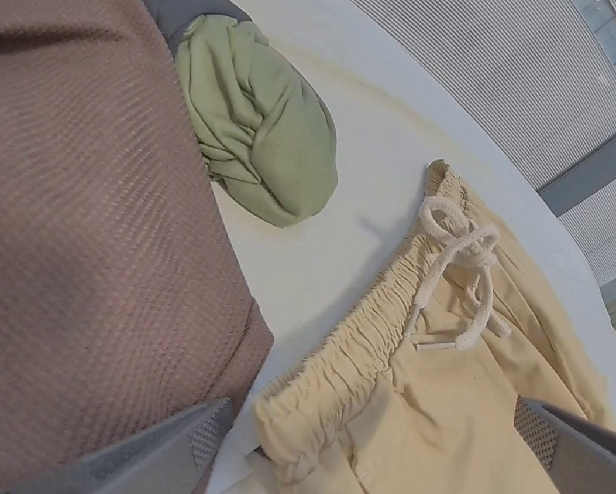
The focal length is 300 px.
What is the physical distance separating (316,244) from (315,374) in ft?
0.245

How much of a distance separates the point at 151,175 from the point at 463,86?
1.226 meters

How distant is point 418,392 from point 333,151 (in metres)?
0.137

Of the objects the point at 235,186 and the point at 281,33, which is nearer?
the point at 235,186

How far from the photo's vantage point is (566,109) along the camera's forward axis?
2.889ft

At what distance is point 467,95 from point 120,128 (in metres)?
1.241

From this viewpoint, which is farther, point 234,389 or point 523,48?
point 523,48

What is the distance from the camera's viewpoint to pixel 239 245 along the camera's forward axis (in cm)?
13.8

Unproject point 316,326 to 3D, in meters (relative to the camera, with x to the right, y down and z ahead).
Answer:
(0.003, 0.036, 0.136)

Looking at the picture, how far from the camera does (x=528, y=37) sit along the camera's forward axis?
2.517ft

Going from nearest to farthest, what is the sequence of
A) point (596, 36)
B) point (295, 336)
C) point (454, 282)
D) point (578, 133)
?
point (295, 336) < point (454, 282) < point (596, 36) < point (578, 133)

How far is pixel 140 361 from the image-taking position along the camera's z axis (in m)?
0.075

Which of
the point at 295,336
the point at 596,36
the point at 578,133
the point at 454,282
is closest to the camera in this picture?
the point at 295,336

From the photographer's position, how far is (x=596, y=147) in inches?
36.27

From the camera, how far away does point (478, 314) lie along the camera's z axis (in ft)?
0.507

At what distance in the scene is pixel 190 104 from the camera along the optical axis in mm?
132

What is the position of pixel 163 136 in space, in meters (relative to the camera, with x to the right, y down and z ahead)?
(-0.055, -0.041, 0.109)

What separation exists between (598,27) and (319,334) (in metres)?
1.405

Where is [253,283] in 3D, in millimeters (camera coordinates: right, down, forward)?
(-24, 16, 131)

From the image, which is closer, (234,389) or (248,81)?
(234,389)

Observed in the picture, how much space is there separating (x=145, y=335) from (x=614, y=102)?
157.2 centimetres

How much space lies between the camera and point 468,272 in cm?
17.5

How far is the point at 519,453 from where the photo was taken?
0.152m
